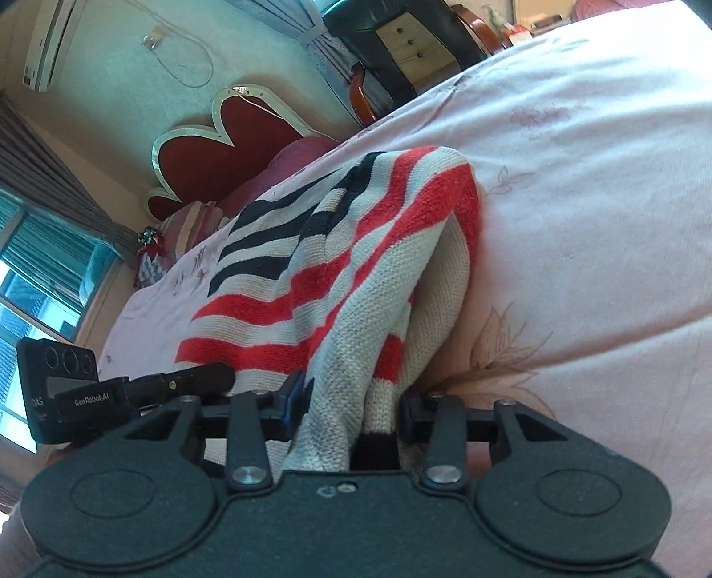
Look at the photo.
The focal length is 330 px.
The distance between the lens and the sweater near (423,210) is 0.12 metres.
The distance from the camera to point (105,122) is 1.53 metres.
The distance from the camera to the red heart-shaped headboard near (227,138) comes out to 1.57 metres.
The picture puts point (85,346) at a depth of 1.64 metres.
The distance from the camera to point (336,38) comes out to 1.03 metres.
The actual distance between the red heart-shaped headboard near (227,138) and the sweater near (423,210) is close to 1.83 metres.
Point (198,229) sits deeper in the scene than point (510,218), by 1.51 metres.
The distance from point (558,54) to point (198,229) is 1.81 metres.
